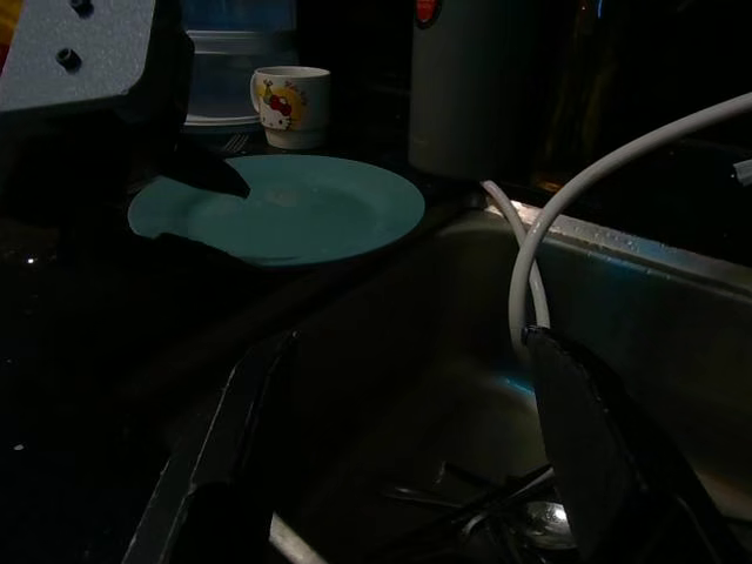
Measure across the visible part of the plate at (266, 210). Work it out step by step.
True size ≈ 22.0 cm
Edge pixels: (128, 210), (423, 210)
Apparent size = 423 - 128 = 295 px
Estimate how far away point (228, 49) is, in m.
0.56
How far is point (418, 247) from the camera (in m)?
0.43
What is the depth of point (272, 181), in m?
0.44
